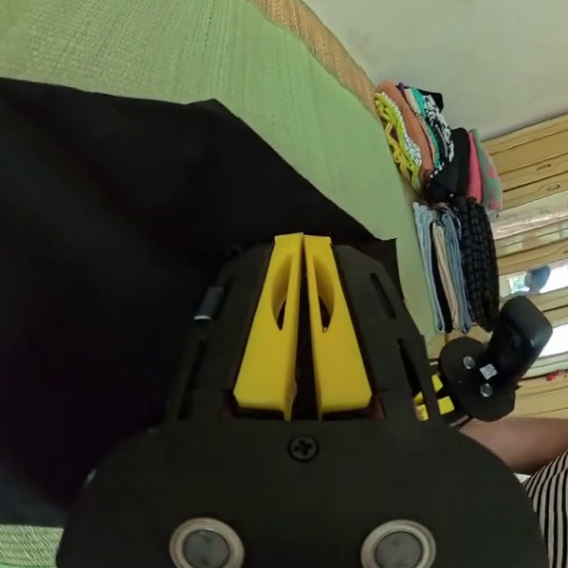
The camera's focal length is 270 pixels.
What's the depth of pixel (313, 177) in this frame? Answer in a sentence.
The depth of pixel (313, 177) is 42.1 cm.

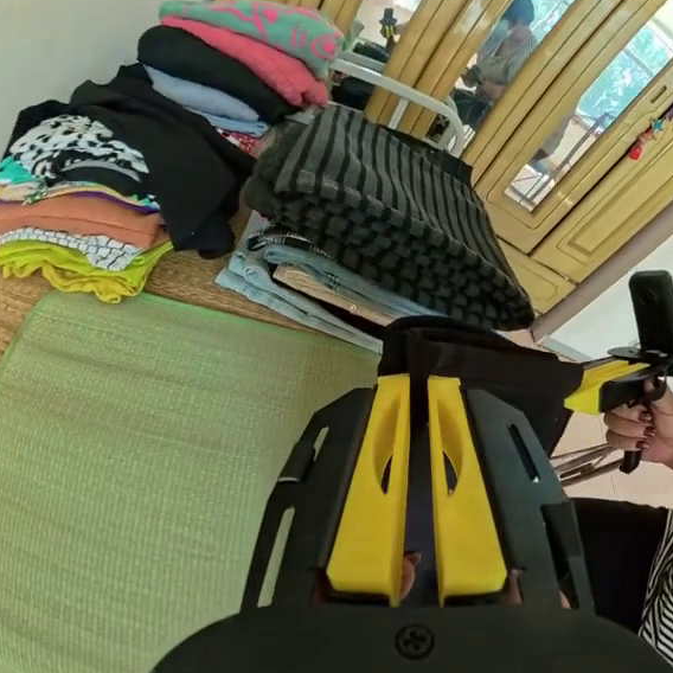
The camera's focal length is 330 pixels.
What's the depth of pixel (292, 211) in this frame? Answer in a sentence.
The depth of pixel (292, 211) is 43.0 cm.

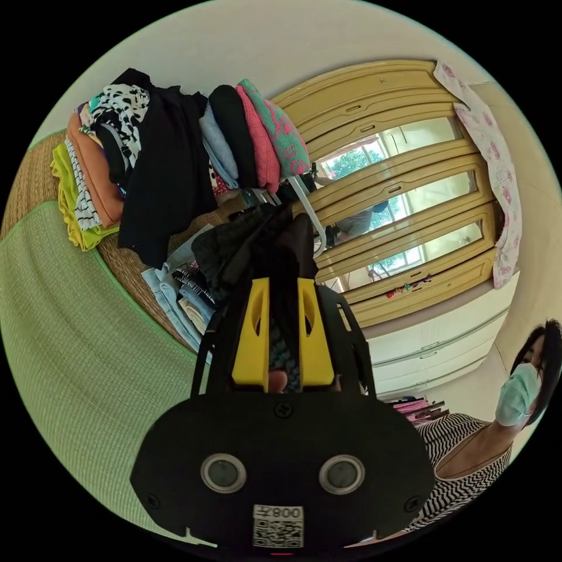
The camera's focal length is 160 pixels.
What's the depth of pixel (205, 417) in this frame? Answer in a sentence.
The depth of pixel (205, 417) is 4.3 cm.

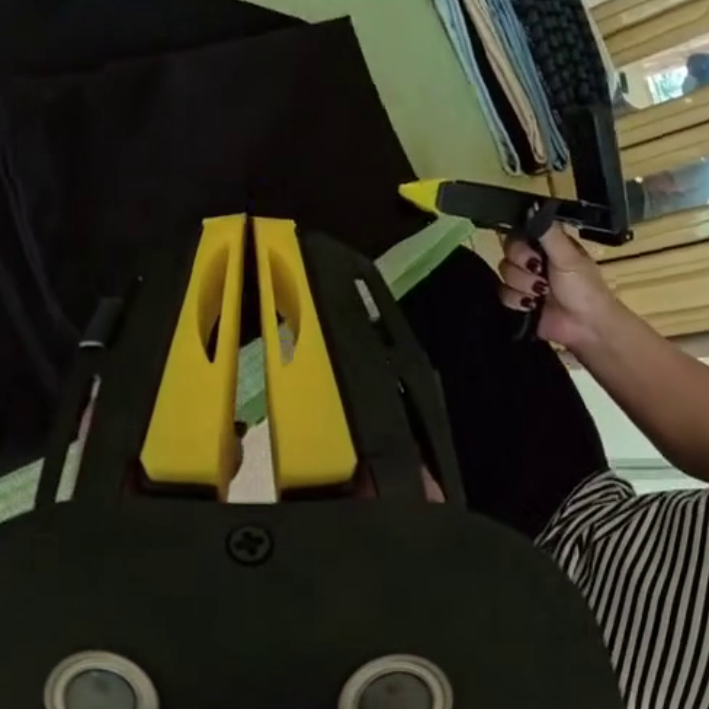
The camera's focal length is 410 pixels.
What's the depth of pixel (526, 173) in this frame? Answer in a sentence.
The depth of pixel (526, 173) is 71.2 cm.

